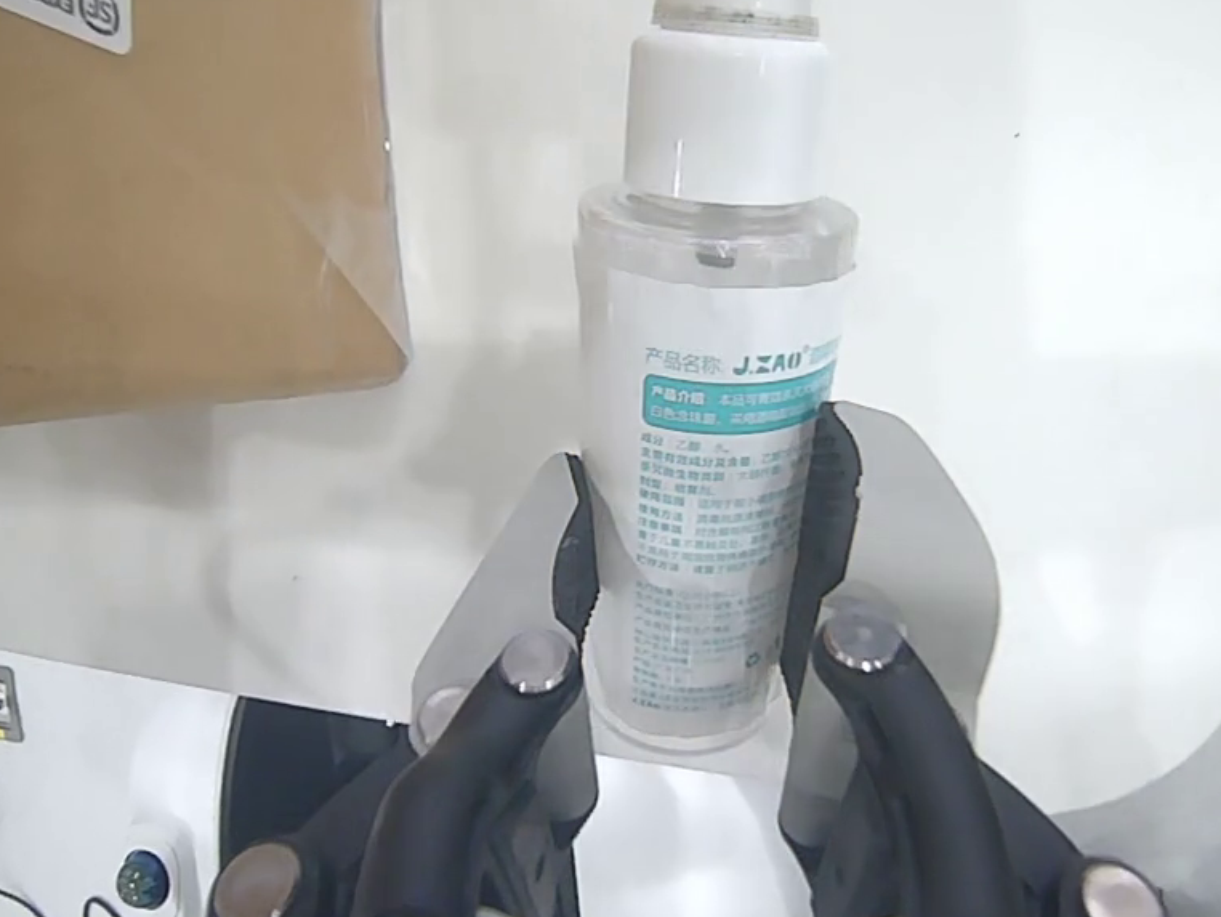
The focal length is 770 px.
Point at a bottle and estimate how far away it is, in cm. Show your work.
Pixel: (717, 257)
Opposite edges: (579, 222), (850, 270)
Apparent span = sqrt((850 - 579)^2 + (270 - 222)^2) = 275 px
Physical span ≈ 3.8 cm
Distance = focal length * physical span / apparent span = 770 * 3.8 / 275 = 10.6 cm
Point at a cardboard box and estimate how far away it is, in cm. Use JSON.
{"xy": [48, 228], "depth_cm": 10.6}
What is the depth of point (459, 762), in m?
0.08
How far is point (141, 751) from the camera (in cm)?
61.1
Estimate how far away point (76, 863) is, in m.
1.07
